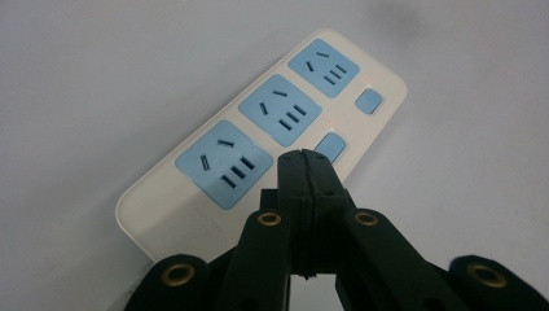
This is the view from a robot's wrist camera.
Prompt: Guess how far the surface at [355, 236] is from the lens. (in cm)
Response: Approx. 6.5cm.

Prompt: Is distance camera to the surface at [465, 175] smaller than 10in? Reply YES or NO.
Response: YES.

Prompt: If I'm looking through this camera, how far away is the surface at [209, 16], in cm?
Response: Approx. 20.8cm.

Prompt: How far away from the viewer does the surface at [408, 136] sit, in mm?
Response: Approx. 193mm.

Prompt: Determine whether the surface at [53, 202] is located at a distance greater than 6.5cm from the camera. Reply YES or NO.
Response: YES.

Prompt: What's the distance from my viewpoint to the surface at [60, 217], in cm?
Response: Approx. 13.8cm.

